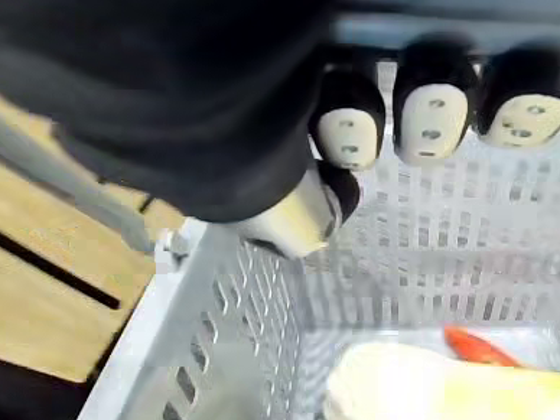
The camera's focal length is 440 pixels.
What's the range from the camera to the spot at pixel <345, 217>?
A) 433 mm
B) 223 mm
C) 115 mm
C)
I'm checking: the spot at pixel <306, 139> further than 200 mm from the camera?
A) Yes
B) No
B)
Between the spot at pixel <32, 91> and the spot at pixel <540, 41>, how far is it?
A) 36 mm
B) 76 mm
B)
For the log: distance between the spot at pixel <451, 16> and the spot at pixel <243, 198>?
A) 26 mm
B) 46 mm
B)
